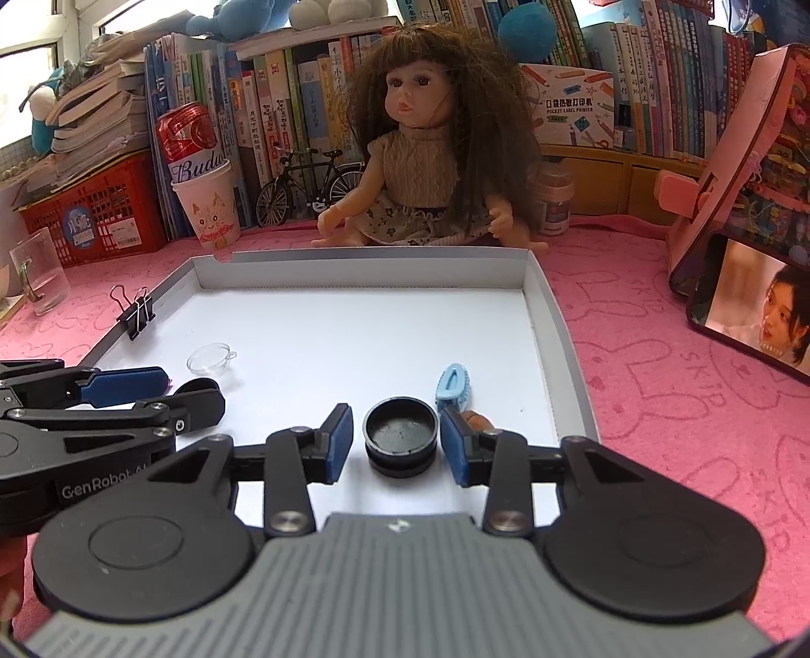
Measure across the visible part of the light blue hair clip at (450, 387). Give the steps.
Physical size: about 1.8 cm
Endpoints: (436, 387), (470, 387)
Size in pixels = 470 - 436 = 34 px
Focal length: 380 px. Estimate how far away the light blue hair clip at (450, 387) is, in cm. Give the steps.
Depth = focal length * physical size / size in pixels = 380 * 1.8 / 34 = 20.1 cm
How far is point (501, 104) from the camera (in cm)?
27.2
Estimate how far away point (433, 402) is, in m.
0.198
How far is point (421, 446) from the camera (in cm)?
14.7
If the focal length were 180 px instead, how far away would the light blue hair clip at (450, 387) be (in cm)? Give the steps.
Depth = focal length * physical size / size in pixels = 180 * 1.8 / 34 = 9.5 cm
